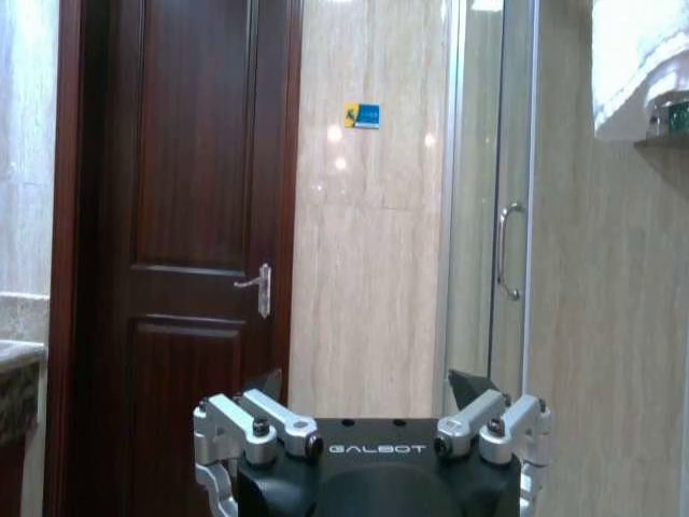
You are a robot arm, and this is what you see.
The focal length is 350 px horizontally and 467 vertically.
the blue sign @ (363, 114) depth from viewpoint	1.2 meters
lens-to-shower door handle @ (502, 242) distance	0.8 meters
point (451, 237) to point (234, 434) depth separation	1.1 meters
point (66, 219) camera distance	1.2 meters
point (658, 208) camera depth	1.3 meters
d(the shower door handle @ (502, 242), point (234, 434))	0.8 meters
